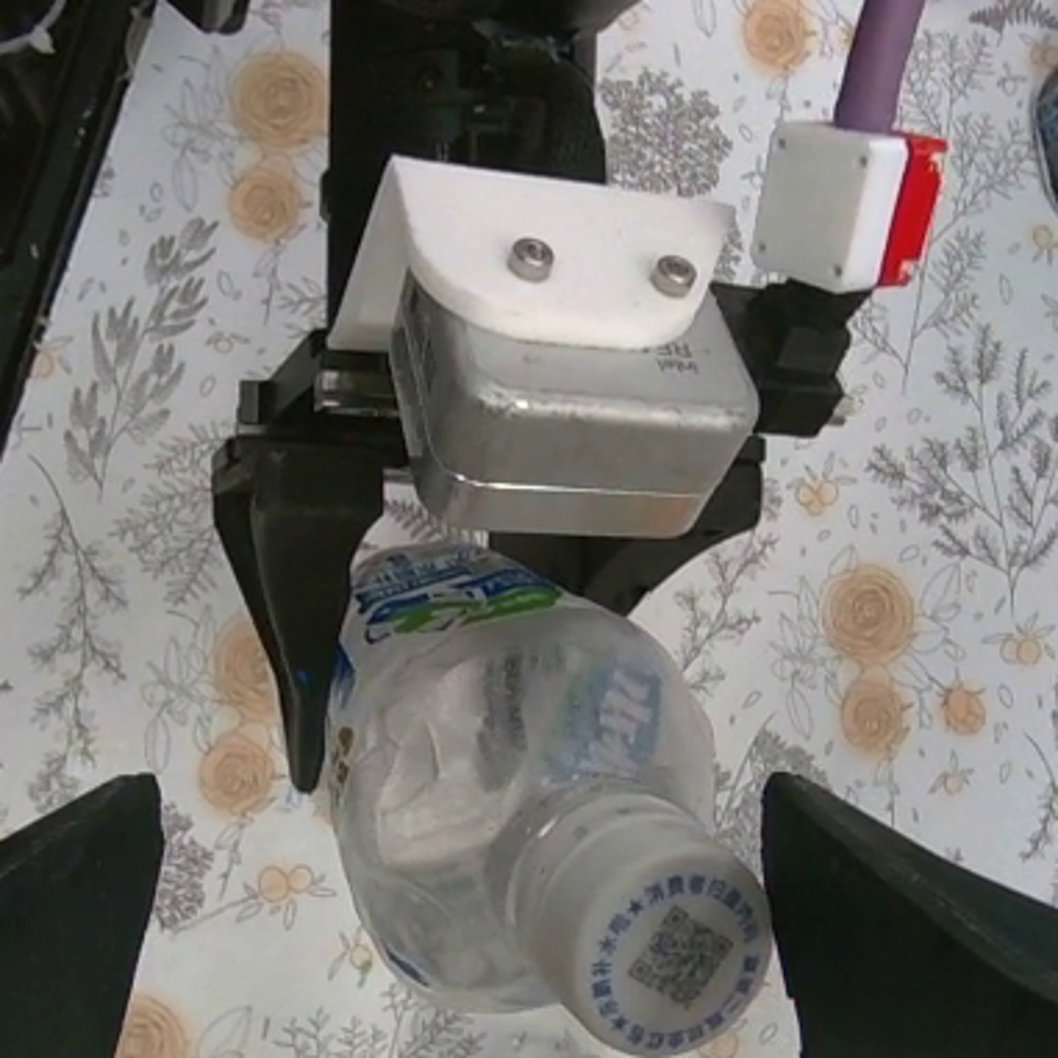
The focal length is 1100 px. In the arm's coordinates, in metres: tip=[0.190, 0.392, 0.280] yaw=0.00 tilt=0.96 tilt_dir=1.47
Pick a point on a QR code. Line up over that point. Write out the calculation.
QR code: at (662, 948)
Going straight down, the gripper lands at: (438, 794)
Gap right in the image ≈ 0.025 m
Gap up in the image ≈ -0.018 m
Image right, in the arm's axes = (cos(yaw), sin(yaw)) = (cos(0.00), sin(0.00)) = (1.000, 0.000)
Image up, in the arm's axes = (-sin(yaw), cos(yaw)) = (0.000, 1.000)
Move = gap right · image right + gap up · image up = 0.025 · (1.000, 0.000) + (-0.018) · (0.000, 1.000) = (0.025, -0.018) m
Target = tip + move = (0.190, 0.392) + (0.025, -0.018) = (0.215, 0.374) m
Length of the move = √(0.025² + (-0.018)²) = 0.031 m
Already lined up (within 0.02 m)? 0.031 ≥ 0.02, so no
